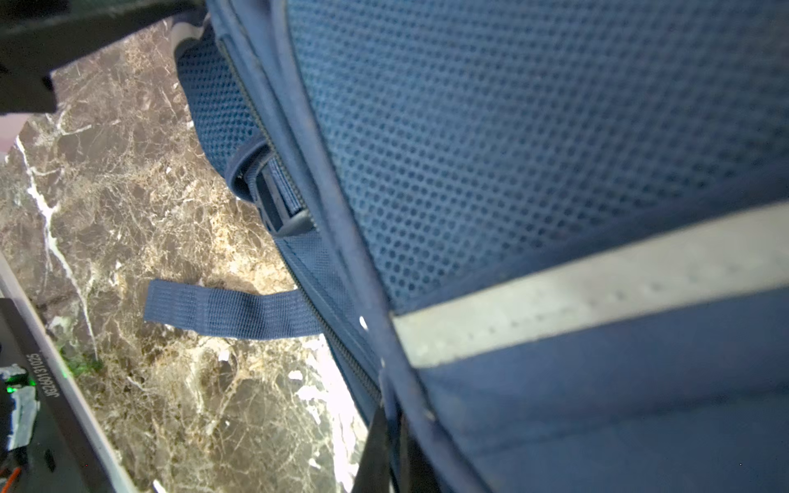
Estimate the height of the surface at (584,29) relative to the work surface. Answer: 8.3cm.
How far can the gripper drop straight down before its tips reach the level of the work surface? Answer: 3.8cm.
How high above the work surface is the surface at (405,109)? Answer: 8.4cm.
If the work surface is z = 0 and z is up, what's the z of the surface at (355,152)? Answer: 8.3cm.
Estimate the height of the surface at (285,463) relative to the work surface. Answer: 0.0cm.
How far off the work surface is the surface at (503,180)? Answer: 8.0cm.
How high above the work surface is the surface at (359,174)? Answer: 8.2cm.
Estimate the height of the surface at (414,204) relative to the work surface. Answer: 8.1cm.
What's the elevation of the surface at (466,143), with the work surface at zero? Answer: 8.2cm.
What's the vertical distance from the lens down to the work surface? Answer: 13.6cm.
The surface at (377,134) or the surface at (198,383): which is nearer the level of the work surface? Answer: The surface at (198,383).
